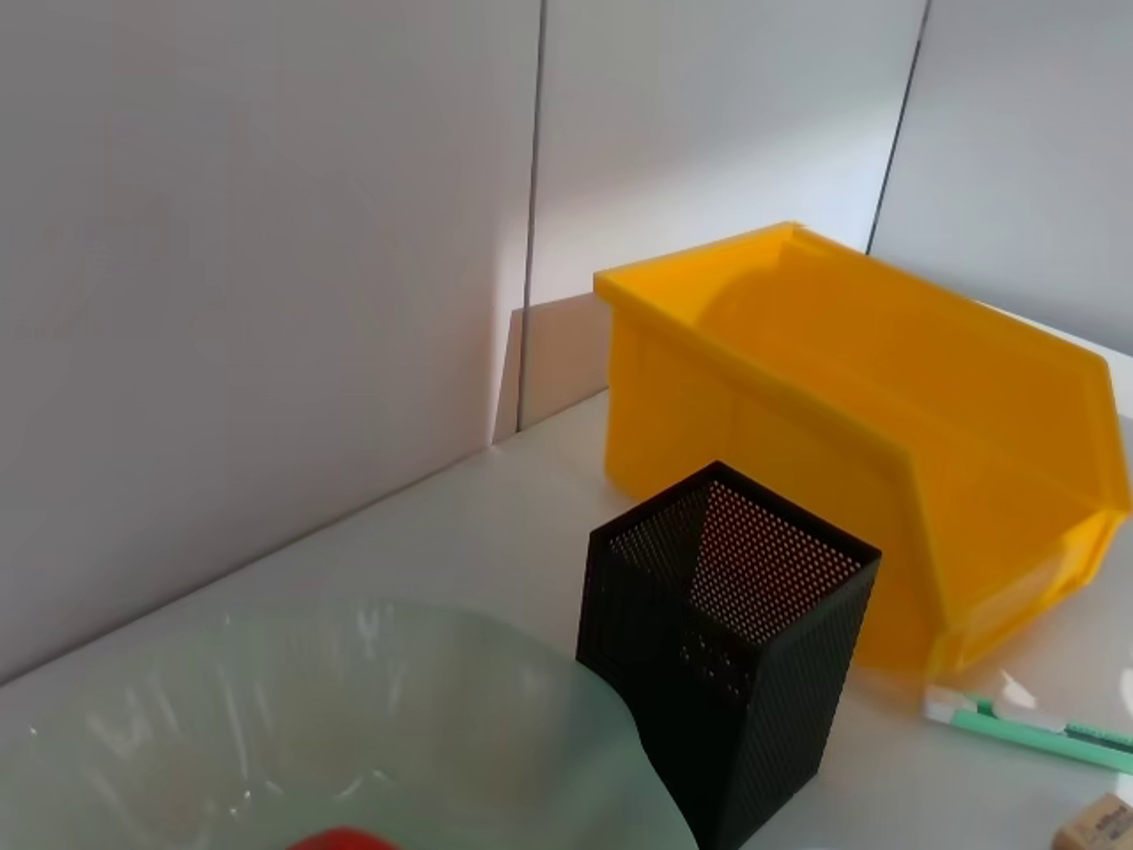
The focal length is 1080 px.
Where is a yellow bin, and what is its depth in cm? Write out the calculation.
Location: (939, 425)
Endpoints: (613, 350), (1099, 562)
Size in the image = sqrt((1099 - 613)^2 + (562 - 350)^2) = 530 px
True size: about 23.6 cm
Depth = focal length * true size / size in the image = 1080 * 23.6 / 530 = 48.1 cm
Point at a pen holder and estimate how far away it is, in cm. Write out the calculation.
Location: (726, 597)
Endpoints: (656, 496), (822, 749)
Size in the image = sqrt((822 - 656)^2 + (749 - 496)^2) = 303 px
True size: about 11.7 cm
Depth = focal length * true size / size in the image = 1080 * 11.7 / 303 = 41.7 cm
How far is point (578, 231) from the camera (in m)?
0.576
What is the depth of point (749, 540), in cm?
40.2
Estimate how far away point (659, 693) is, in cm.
36.1
